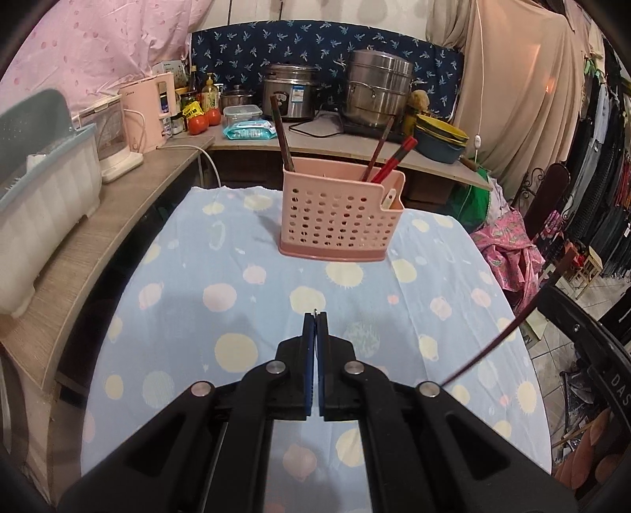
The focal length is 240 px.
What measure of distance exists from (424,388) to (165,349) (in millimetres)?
298

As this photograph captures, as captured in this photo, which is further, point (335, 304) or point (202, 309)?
point (335, 304)

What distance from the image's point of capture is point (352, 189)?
31.2 cm

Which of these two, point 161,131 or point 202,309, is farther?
point 161,131

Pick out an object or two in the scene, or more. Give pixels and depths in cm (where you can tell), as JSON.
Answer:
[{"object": "pink perforated utensil basket", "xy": [338, 214], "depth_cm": 34.2}, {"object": "wooden counter", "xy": [78, 244]}, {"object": "dish rack", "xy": [35, 185]}, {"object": "pink kettle", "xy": [145, 114], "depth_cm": 49.6}]

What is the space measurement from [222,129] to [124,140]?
0.42 meters

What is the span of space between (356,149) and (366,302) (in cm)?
59.5

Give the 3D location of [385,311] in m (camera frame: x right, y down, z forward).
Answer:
(0.100, 0.081, 0.336)

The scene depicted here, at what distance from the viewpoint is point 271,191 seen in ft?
1.74

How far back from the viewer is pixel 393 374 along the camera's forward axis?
0.27m

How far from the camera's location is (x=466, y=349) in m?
0.30

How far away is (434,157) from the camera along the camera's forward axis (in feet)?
2.69

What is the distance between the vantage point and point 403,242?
45.9cm

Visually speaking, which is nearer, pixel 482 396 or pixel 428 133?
pixel 482 396

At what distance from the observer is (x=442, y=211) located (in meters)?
1.01

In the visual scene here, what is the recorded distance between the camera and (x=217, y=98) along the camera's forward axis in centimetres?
90.8

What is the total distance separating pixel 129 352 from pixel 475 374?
1.565ft

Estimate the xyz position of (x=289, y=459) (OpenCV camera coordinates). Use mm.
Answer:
(-27, 210, 183)
